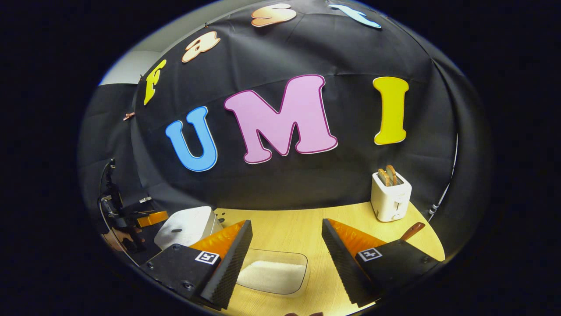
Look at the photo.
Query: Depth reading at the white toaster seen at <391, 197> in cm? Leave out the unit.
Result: 35.1
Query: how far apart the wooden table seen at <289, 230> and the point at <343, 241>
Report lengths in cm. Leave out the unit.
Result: 51.4
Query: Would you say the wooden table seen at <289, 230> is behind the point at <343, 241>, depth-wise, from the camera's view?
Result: Yes.
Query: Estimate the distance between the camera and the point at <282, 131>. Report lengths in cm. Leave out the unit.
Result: 46.6
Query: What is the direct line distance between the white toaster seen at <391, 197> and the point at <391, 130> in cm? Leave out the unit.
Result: 28.2
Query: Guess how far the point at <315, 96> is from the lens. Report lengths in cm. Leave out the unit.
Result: 39.9
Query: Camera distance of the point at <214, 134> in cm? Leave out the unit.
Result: 50.3
